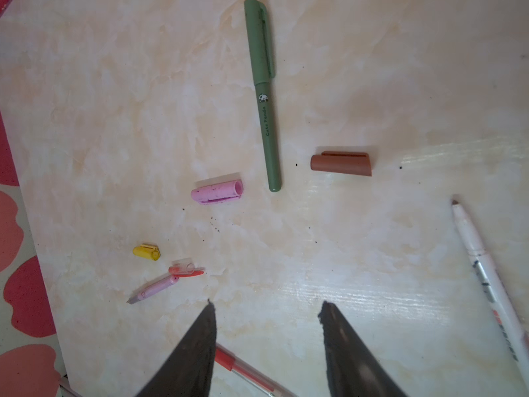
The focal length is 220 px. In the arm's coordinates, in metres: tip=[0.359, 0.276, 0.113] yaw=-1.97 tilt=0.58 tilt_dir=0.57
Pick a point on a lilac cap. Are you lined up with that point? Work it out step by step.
Lilac cap: pixel (218, 192)
Going straight down, the gripper lands at: (323, 238)
Offset right in the picture ≈ -0.096 m
Offset up in the picture ≈ 0.030 m
Picture right, in the arm's axes = (cos(yaw), sin(yaw)) = (cos(-1.97), sin(-1.97)) = (-0.389, -0.921)
Picture up, in the arm's axes = (-sin(yaw), cos(yaw)) = (0.921, -0.389)
Move = offset right * picture right + offset up * picture up = -0.096 * (-0.389, -0.921) + 0.030 * (0.921, -0.389) = (0.065, 0.077) m
New position = tip + move = (0.359, 0.276) + (0.065, 0.077) = (0.424, 0.353) m
Distance to move = sqrt(0.065^2 + 0.077^2) = 0.101 m
Lined up (within 0.02 m)? 0.101 >= 0.02, so no
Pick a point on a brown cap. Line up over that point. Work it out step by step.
Brown cap: pixel (342, 164)
Going straight down, the gripper lands at: (323, 238)
Offset right in the picture ≈ 0.013 m
Offset up in the picture ≈ 0.056 m
Picture right, in the arm's axes = (cos(yaw), sin(yaw)) = (cos(-1.97), sin(-1.97)) = (-0.389, -0.921)
Picture up, in the arm's axes = (-sin(yaw), cos(yaw)) = (0.921, -0.389)
Move = offset right * picture right + offset up * picture up = 0.013 * (-0.389, -0.921) + 0.056 * (0.921, -0.389) = (0.047, -0.034) m
New position = tip + move = (0.359, 0.276) + (0.047, -0.034) = (0.406, 0.242) m
Distance to move = sqrt(0.047^2 + (-0.034)^2) = 0.058 m
Already lined up (within 0.02 m)? 0.058 >= 0.02, so no
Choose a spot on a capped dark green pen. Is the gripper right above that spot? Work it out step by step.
Capped dark green pen: pixel (264, 96)
Going straight down, the gripper lands at: (323, 238)
Offset right in the picture ≈ -0.046 m
Offset up in the picture ≈ 0.104 m
Picture right, in the arm's axes = (cos(yaw), sin(yaw)) = (cos(-1.97), sin(-1.97)) = (-0.389, -0.921)
Picture up, in the arm's axes = (-sin(yaw), cos(yaw)) = (0.921, -0.389)
Move = offset right * picture right + offset up * picture up = -0.046 * (-0.389, -0.921) + 0.104 * (0.921, -0.389) = (0.114, 0.002) m
New position = tip + move = (0.359, 0.276) + (0.114, 0.002) = (0.473, 0.278) m
Distance to move = sqrt(0.114^2 + 0.002^2) = 0.114 m
Lined up (within 0.02 m)? 0.114 >= 0.02, so no
